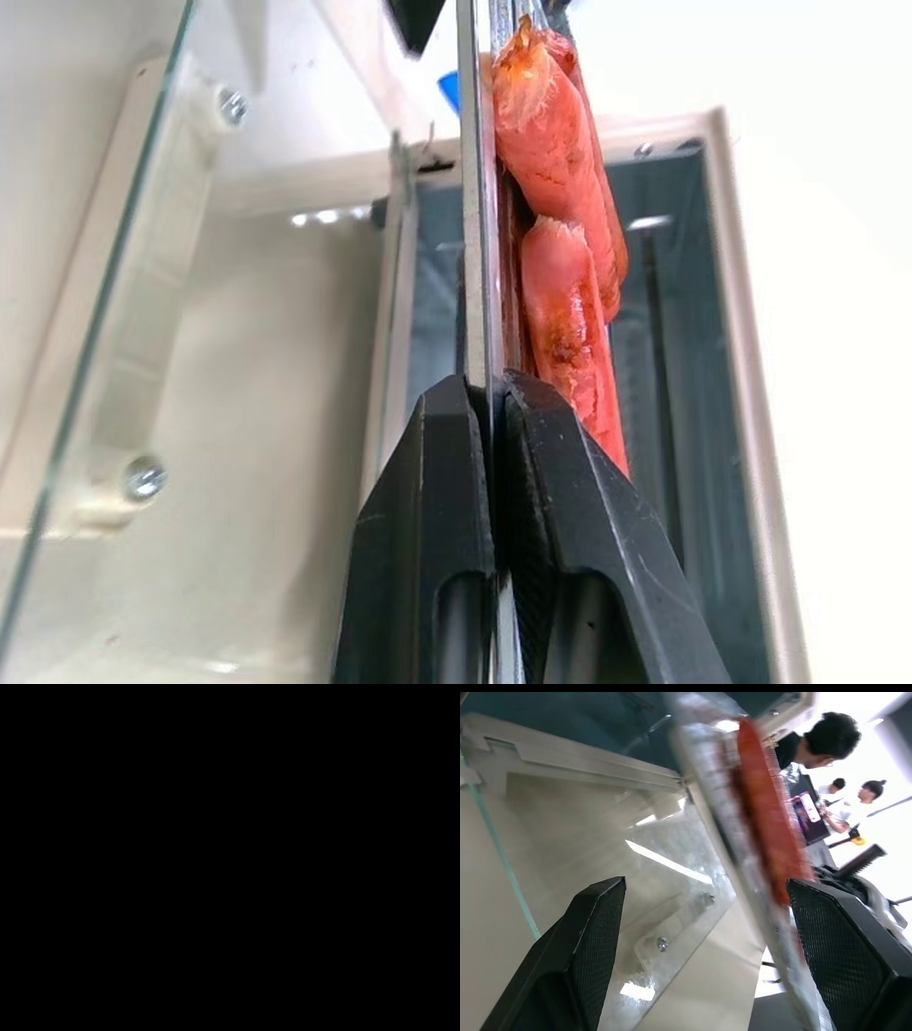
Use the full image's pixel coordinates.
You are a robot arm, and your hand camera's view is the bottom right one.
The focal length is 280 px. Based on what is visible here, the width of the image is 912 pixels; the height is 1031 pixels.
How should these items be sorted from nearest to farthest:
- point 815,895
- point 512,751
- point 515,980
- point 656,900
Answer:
point 515,980 → point 815,895 → point 512,751 → point 656,900

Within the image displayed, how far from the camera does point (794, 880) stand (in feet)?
0.32

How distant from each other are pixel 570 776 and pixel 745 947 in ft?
0.78

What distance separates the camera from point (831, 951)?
74mm

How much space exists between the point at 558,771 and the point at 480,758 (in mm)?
47

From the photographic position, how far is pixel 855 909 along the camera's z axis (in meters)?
0.07

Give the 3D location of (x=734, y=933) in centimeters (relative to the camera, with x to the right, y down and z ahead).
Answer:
(5.2, 7.6, 29.8)

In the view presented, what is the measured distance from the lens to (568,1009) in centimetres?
6.2

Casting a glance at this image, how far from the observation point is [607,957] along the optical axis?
0.08 meters

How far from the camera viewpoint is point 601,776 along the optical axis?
8.30 inches

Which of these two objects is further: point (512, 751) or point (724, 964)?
point (724, 964)

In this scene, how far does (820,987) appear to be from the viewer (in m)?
0.08

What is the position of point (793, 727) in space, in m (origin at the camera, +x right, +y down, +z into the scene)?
(0.112, -0.140, 0.288)

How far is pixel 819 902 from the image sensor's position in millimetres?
82

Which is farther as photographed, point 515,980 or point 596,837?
point 596,837

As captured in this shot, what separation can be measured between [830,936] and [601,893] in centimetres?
6.4

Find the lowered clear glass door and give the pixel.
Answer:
(672,919)

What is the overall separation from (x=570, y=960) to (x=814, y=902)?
69mm
